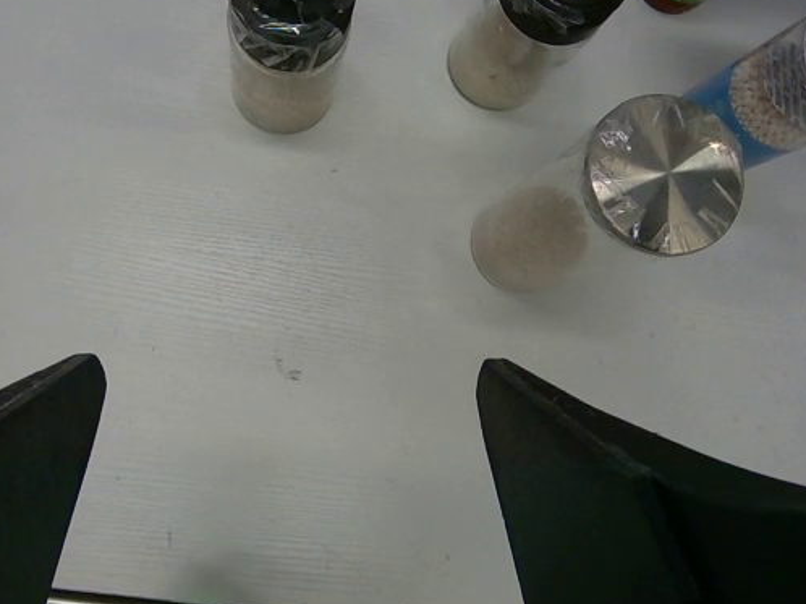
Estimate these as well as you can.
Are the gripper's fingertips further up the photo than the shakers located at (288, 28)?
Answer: no
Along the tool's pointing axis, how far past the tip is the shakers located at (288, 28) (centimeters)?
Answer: 20 centimeters
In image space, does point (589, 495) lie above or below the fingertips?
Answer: below
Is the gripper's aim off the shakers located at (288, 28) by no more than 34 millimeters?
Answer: yes
